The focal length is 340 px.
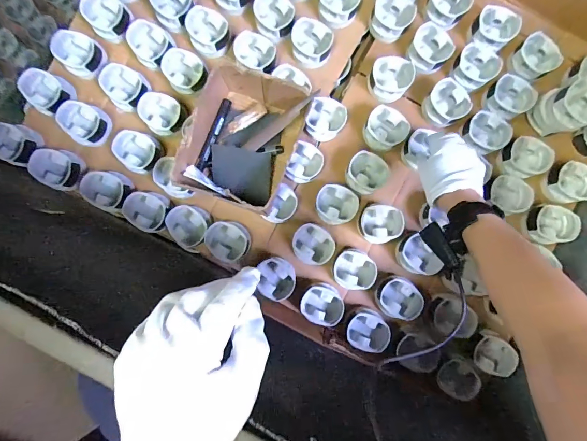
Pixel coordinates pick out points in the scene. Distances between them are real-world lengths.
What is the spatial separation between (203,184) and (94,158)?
320 millimetres

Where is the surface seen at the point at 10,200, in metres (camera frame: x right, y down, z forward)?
(-0.506, -0.035, 0.610)

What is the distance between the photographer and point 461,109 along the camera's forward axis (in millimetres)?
639

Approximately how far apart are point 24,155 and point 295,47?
53.3cm

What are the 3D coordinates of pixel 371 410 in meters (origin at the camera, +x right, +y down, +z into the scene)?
(0.131, 0.321, 0.573)

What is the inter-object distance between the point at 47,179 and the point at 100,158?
0.108 metres

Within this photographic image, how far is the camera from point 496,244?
375mm

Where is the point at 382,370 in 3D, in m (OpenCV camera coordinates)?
(0.156, 0.263, 0.598)

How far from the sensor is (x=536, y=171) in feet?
2.021

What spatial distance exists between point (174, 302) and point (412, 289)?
484mm

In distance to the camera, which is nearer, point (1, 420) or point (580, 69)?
point (580, 69)

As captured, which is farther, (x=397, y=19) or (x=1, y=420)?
(x=1, y=420)

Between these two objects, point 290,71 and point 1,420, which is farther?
point 1,420

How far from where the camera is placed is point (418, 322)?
2.070ft

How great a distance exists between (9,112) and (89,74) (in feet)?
1.211

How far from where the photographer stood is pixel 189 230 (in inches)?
24.99

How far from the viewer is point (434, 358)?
600 mm

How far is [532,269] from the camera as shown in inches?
13.45

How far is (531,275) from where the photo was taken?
34.0 cm

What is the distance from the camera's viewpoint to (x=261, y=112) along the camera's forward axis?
23.24 inches

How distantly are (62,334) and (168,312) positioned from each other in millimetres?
91
